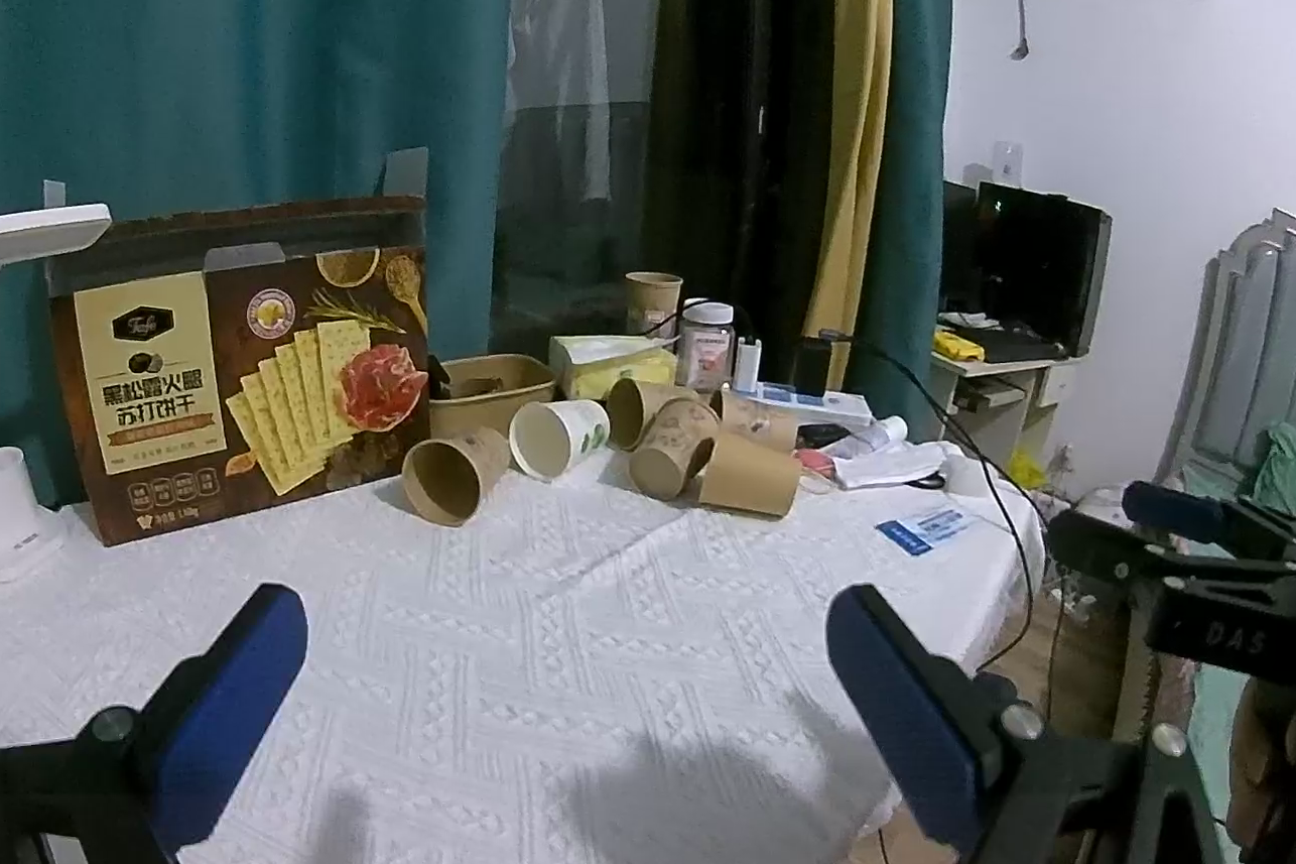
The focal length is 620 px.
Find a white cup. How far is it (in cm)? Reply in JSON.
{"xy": [557, 436], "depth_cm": 56.8}
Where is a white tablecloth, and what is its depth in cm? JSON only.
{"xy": [472, 630], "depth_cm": 39.1}
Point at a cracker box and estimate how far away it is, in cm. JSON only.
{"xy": [240, 368], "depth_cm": 45.6}
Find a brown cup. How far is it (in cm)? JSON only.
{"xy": [451, 474], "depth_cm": 52.5}
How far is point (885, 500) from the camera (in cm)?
55.2
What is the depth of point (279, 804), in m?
0.243
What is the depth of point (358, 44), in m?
0.521
